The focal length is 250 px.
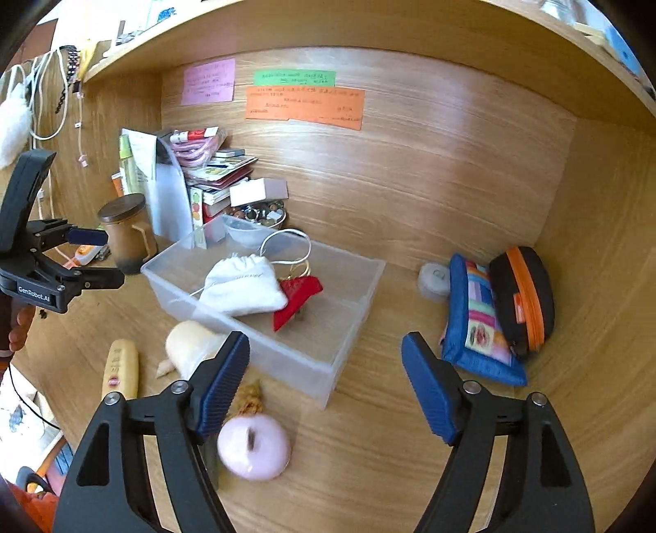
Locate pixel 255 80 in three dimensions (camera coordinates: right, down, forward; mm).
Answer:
(-116, -326, 326)

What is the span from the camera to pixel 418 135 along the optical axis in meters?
0.302

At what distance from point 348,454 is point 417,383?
0.527 ft

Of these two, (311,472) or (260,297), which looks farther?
(260,297)

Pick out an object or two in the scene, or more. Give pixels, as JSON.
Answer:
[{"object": "clear bin", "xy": [301, 367]}]

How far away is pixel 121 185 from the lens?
38.4 cm

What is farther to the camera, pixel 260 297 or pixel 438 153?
pixel 438 153

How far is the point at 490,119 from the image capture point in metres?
0.242

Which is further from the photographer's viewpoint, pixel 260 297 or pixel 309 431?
pixel 260 297

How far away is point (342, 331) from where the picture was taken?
309 mm

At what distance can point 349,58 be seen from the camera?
264 millimetres

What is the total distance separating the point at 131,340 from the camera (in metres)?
0.251

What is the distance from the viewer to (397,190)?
36.1 cm

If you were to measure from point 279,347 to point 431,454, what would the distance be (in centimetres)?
18.8

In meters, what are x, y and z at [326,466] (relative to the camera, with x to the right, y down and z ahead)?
(0.002, 0.175, 0.180)

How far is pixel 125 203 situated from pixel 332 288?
358 mm

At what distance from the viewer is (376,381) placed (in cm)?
25.7

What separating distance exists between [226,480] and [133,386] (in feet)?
0.448
